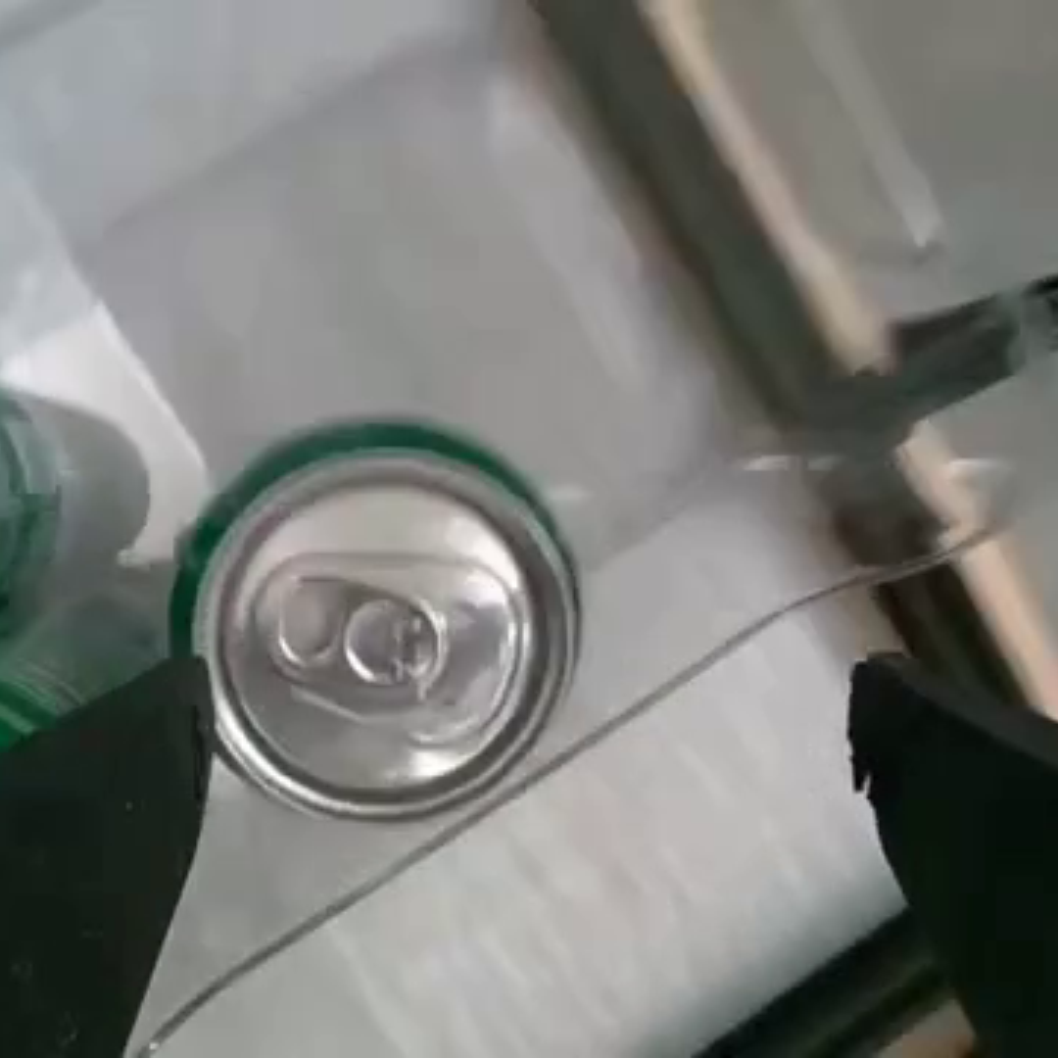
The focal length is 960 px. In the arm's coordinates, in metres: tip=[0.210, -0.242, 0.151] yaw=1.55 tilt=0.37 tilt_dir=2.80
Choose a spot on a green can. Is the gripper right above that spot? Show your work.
Green can: pixel (377, 630)
Going straight down, the gripper lands at: (495, 653)
Error right in the image ≈ -0.017 m
Error up in the image ≈ 0.004 m
Image right, in the arm's axes = (cos(yaw), sin(yaw)) = (cos(1.55), sin(1.55)) = (0.021, 1.000)
Image up, in the arm's axes = (-sin(yaw), cos(yaw)) = (-1.000, 0.021)
Move = error right × image right + error up × image up = -0.017 × (0.021, 1.000) + 0.004 × (-1.000, 0.021) = (-0.004, -0.017) m
New position = tip + move = (0.210, -0.242) + (-0.004, -0.017) = (0.206, -0.259) m
Length of the move = √((-0.004)² + (-0.017)²) = 0.017 m
Lined up (within 0.02 m)? 0.017 < 0.02, so yes
